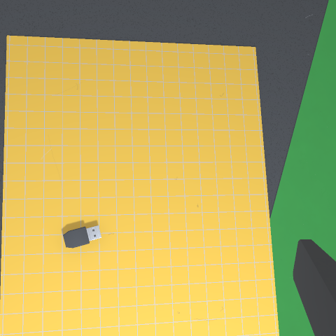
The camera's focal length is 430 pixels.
[INFO] depth reading for the spot at <194, 173>: 44.0 cm.
[INFO] the spot at <160, 84> observed depth: 45.0 cm.
[INFO] the spot at <219, 195> range from camera: 44.1 cm.
[INFO] viewer distance to the USB stick @ <81, 236>: 39.9 cm.
[INFO] the spot at <156, 131> observed depth: 44.0 cm.
[INFO] viewer distance to the spot at <284, 175>: 134.5 cm.
